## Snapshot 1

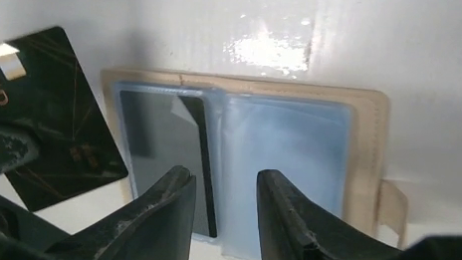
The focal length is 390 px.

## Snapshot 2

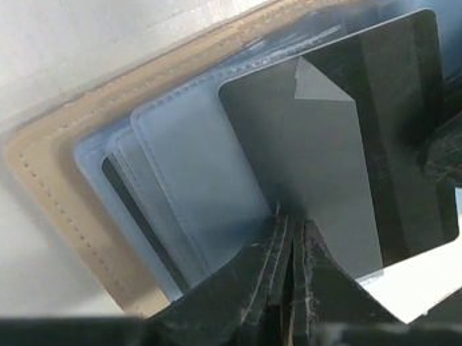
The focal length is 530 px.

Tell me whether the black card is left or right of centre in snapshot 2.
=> right
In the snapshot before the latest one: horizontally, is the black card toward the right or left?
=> left
